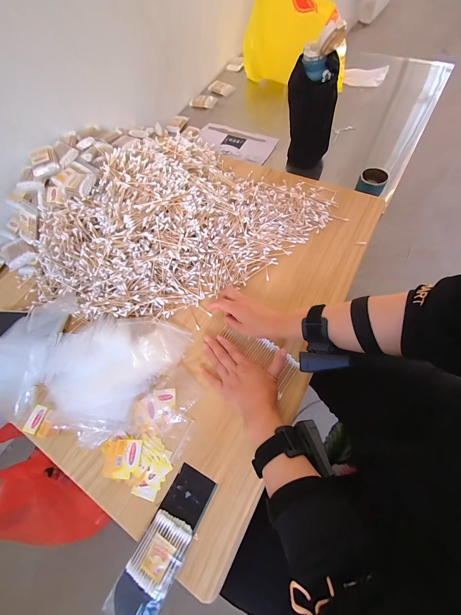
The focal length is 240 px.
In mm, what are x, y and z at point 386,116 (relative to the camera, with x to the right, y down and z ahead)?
(615, -756, 934)

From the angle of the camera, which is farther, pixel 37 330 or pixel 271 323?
pixel 37 330

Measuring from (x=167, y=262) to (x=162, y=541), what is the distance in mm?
429

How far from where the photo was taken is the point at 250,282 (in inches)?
19.36

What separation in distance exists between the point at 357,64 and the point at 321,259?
1020mm

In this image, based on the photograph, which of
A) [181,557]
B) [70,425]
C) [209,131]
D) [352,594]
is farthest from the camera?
[209,131]

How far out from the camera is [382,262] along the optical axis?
1.117 metres

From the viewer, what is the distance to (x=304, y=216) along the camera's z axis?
1.797ft

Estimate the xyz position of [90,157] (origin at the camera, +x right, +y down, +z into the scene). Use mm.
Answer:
(-349, -374, 590)

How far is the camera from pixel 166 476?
357 mm

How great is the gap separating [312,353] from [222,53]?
56.68 inches

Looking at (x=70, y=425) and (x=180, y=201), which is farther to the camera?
(x=180, y=201)

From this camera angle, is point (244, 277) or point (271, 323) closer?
point (271, 323)

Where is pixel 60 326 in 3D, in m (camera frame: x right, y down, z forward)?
(-0.329, 0.036, 0.457)

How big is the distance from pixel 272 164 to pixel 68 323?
0.719m

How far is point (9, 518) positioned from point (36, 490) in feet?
0.219

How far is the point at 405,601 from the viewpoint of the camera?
0.172 meters

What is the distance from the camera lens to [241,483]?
0.346 metres

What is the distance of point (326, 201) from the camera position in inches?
22.33

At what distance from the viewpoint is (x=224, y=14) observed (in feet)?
3.109

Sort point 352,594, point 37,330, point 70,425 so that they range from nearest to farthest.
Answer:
1. point 352,594
2. point 70,425
3. point 37,330

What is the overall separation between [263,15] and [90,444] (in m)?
1.309

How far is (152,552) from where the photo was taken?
313 millimetres
